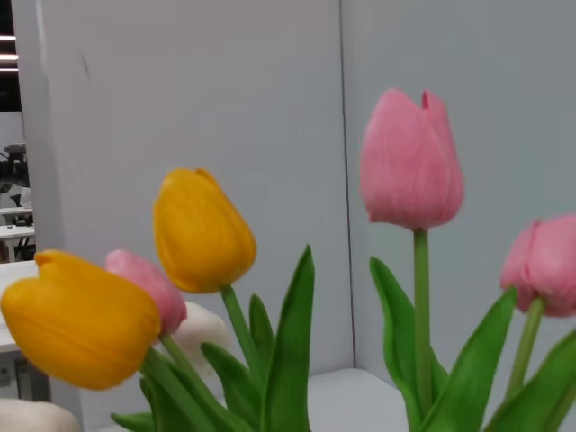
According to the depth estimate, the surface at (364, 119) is 75.6 cm from the camera.
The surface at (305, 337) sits 18.7 cm from the camera.
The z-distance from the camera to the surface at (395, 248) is 74.0 cm.
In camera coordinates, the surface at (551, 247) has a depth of 20.7 cm.
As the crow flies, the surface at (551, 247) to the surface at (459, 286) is 46.2 cm.
